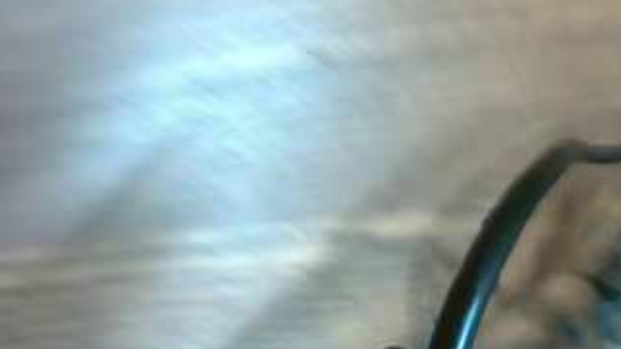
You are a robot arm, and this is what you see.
Question: Give an estimate of the distance between point [395, 77] and point [432, 39]. (in meters)
Answer: about 0.027 m

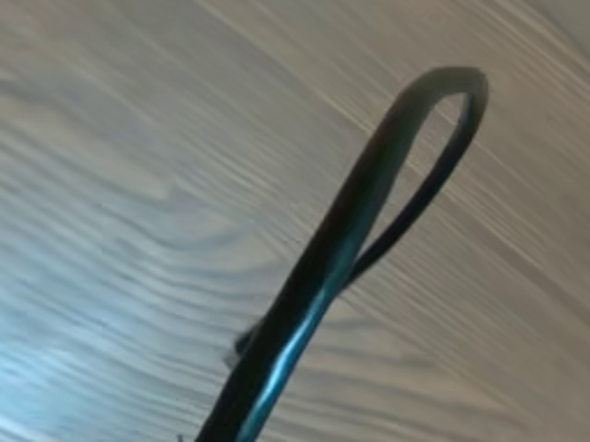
Question: Give an estimate of the distance between point [320, 75] and point [84, 24]. (in meters)
Answer: about 0.132 m

